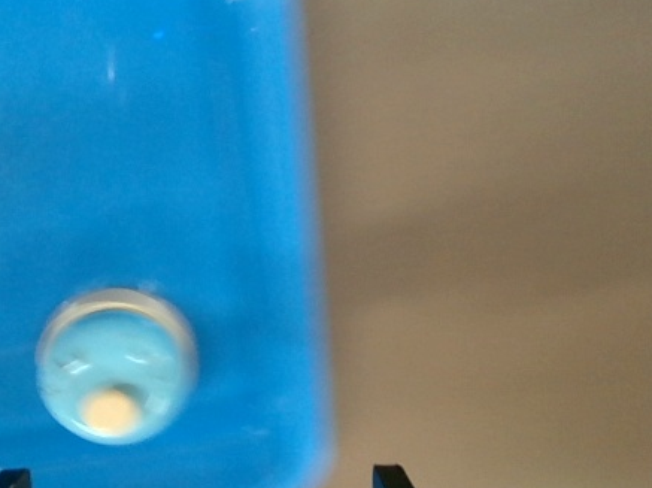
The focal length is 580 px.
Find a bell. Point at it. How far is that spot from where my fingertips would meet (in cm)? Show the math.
Where the fingertips would meet: at (202, 478), depth ≈ 16.4 cm
Bell: at (115, 361), depth ≈ 22.6 cm
Forward = object depth - fingertip depth = 22.6 - 16.4 = 6.2 cm
Right of the fingertips ≈ -3.8 cm
Down from the fingertips ≈ -2.3 cm
Straight-line distance = √(forward² + right² + down²) = √(6.2² + (-3.8)² + (-2.3)²) = 7.6 cm
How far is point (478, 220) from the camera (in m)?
0.26
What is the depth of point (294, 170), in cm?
20.5
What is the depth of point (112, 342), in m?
0.23
